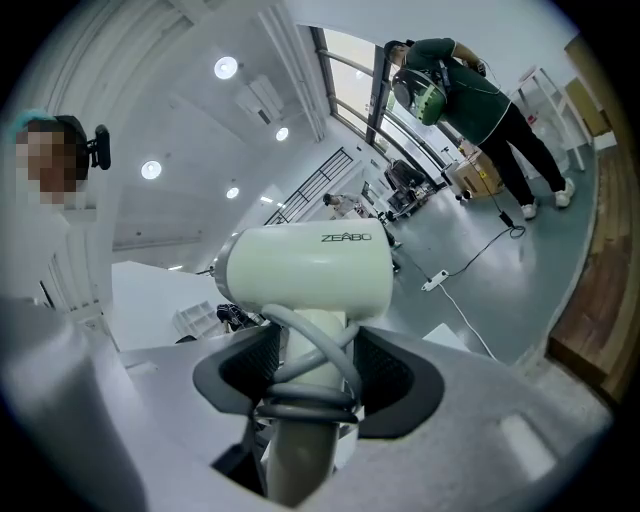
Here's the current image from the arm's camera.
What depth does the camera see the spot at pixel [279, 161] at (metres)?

The depth is 5.848 metres.

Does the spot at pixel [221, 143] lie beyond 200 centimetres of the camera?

Yes.

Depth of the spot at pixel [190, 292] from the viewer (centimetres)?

The depth is 303.6 centimetres.

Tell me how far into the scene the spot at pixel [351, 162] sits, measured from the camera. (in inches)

Somewhere near 214.7 inches.

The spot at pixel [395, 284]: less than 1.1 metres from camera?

No.

